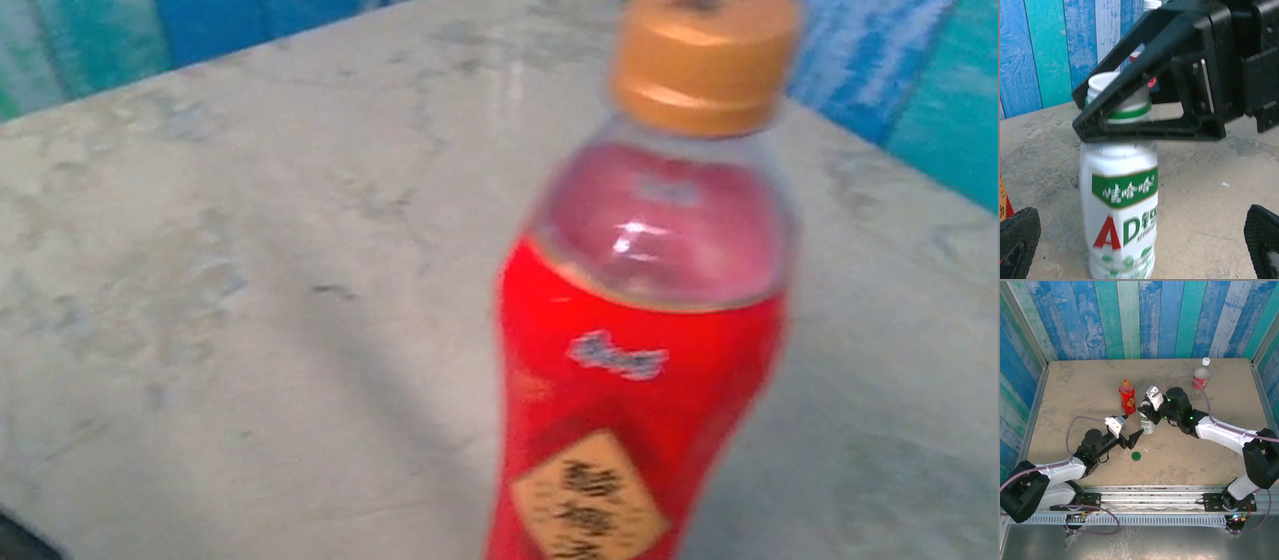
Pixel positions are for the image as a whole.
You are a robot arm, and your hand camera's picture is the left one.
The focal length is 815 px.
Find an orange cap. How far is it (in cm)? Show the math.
Position in the image: (702, 45)
Endpoints: (619, 31), (787, 70)
Apparent size = √((787 - 619)² + (70 - 31)²) = 172 px
True size ≈ 2.9 cm
Depth = focal length × true size / apparent size = 815 × 2.9 / 172 = 13.7 cm
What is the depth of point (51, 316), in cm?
39.9
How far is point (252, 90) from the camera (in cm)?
53.5
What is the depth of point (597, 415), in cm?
17.9
